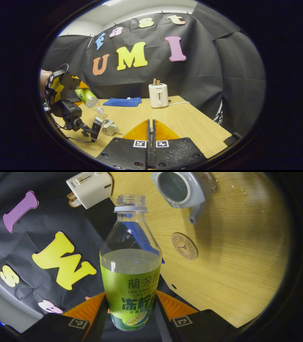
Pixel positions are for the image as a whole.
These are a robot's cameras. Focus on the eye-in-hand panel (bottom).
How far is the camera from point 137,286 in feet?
0.29

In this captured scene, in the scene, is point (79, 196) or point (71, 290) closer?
point (79, 196)

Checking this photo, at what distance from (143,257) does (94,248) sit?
0.52 meters

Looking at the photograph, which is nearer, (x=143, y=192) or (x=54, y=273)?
(x=143, y=192)

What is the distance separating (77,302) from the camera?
0.58 metres

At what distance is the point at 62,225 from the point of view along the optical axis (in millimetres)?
395

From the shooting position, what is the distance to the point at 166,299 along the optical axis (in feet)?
0.40

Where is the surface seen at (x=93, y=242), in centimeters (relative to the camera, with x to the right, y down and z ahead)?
(-29.9, -8.1, 50.7)

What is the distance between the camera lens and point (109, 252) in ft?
0.28

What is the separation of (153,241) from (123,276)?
45 millimetres

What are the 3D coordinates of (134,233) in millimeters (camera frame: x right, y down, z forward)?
(-14, -23, 89)

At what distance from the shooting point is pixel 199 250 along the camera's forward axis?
0.972ft

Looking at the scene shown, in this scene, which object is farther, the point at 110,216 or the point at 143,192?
the point at 110,216

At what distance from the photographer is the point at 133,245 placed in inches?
3.42

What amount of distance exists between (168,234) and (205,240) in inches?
6.23

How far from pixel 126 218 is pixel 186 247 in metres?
0.29

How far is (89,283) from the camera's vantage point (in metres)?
0.57
